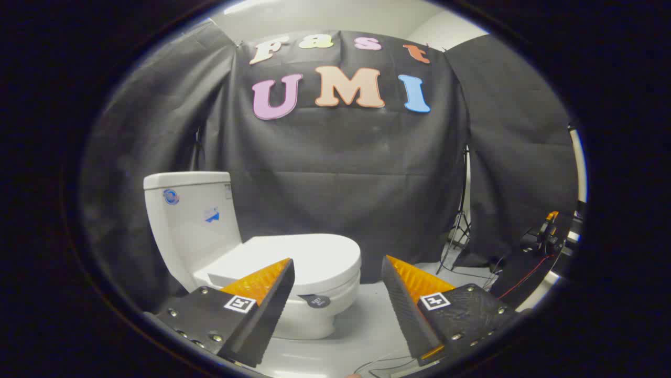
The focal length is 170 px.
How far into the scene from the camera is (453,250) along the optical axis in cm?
113.1

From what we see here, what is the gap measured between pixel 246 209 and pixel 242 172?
0.236m

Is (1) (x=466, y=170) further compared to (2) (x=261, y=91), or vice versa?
(1) (x=466, y=170)

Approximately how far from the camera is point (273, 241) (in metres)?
0.521

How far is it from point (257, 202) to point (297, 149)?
1.265 feet

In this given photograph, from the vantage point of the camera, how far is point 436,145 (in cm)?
78.2

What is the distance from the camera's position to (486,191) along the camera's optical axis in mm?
783

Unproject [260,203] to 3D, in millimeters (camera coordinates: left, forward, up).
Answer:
(424, 846, -49)

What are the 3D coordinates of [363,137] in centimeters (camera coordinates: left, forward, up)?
(-11.6, 81.5, 33.8)

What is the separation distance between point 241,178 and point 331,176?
0.499 metres

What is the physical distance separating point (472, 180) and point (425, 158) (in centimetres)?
41.6

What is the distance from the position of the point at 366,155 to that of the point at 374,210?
1.039 ft

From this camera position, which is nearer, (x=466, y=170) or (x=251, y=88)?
(x=251, y=88)

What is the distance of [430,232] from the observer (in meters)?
0.900

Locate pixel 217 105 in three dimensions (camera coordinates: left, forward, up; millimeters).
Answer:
(702, 656, 594)

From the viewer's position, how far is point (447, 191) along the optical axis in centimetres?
85.6

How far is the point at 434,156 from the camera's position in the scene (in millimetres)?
792

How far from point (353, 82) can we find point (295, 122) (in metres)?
0.414

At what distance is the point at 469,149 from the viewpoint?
83.7 cm

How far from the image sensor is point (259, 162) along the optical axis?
0.817 m
